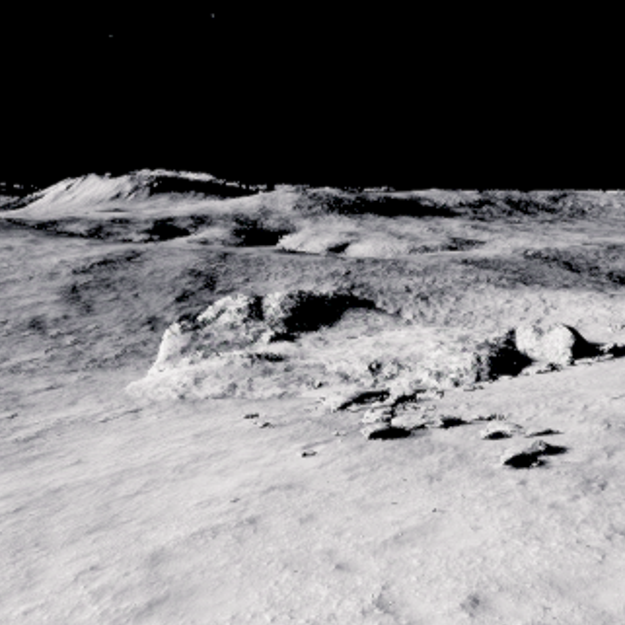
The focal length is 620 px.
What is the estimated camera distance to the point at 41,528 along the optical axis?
1237 centimetres

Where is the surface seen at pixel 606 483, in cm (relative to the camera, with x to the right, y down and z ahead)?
(516, 311, 1277)

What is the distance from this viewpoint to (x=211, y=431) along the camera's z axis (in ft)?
72.7

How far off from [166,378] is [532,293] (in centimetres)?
5227

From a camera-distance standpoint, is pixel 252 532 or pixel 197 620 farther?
pixel 252 532

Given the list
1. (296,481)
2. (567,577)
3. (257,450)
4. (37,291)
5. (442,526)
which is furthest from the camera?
(37,291)

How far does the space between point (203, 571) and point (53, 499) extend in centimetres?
653

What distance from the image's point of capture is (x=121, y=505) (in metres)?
13.7

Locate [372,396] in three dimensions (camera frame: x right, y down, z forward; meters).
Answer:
(2.33, 3.62, 28.06)

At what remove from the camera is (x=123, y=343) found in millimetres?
53047

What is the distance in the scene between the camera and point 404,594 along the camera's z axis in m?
8.73

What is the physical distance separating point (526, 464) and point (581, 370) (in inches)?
596

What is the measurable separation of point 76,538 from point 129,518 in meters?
1.25

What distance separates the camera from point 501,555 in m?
9.81

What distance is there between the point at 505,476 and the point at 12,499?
37.3 ft

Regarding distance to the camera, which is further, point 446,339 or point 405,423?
point 446,339

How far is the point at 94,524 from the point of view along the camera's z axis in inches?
489

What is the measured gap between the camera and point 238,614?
8.41 metres

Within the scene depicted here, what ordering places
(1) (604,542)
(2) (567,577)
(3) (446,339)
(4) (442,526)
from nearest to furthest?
(2) (567,577), (1) (604,542), (4) (442,526), (3) (446,339)

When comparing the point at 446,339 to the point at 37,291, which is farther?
the point at 37,291

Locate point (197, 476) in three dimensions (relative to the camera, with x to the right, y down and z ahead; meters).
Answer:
(-3.02, 4.21, 15.84)

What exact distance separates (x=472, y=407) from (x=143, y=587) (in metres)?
14.9

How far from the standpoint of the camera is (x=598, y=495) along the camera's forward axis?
12149 millimetres
